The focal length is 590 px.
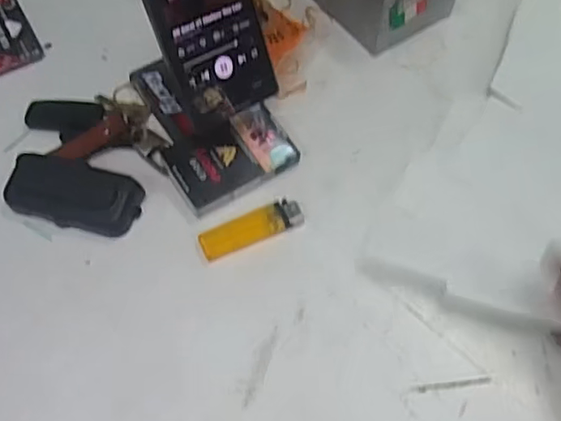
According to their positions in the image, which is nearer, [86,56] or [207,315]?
[207,315]

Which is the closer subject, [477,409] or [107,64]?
[477,409]

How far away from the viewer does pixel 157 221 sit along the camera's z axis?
45.8cm

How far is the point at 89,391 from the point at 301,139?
25.5cm

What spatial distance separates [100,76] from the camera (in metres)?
0.541

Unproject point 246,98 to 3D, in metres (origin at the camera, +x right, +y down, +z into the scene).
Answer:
(-0.026, -0.084, 0.438)

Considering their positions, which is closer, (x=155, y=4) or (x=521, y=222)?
(x=155, y=4)

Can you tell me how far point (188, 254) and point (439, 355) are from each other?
193mm

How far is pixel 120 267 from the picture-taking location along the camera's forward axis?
438mm

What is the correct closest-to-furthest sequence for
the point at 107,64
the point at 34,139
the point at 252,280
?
the point at 252,280 < the point at 34,139 < the point at 107,64

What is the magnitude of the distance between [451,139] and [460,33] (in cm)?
14.1

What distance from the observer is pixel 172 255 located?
44.3 cm

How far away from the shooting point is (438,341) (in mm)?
407

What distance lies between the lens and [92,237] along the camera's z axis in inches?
17.80

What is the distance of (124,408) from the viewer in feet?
1.235

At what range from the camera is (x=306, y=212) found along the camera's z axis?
17.85 inches

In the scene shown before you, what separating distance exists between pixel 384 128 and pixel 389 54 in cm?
9.8

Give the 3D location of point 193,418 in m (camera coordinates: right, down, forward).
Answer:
(-0.057, 0.134, 0.376)

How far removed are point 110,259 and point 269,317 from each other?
0.131m

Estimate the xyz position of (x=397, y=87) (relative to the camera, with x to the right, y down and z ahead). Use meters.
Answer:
(0.103, -0.109, 0.523)

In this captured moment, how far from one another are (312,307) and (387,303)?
53 millimetres

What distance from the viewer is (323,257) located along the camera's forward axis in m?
0.438

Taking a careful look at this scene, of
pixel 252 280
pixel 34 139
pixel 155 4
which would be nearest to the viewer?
pixel 155 4
